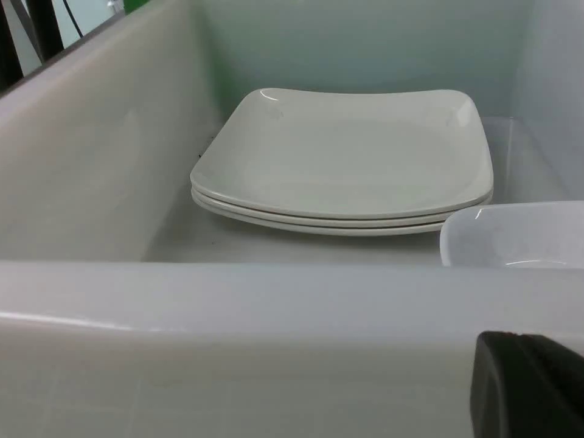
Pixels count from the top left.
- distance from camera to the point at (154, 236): 42.6 centimetres.
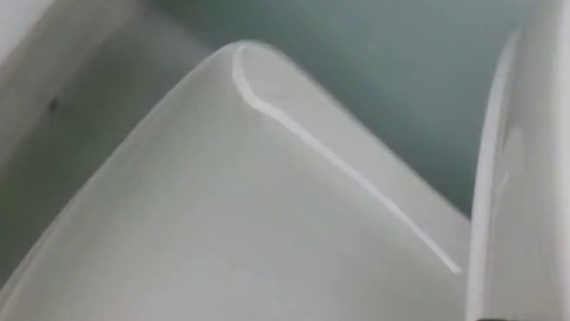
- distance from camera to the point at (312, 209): 38.0 centimetres.
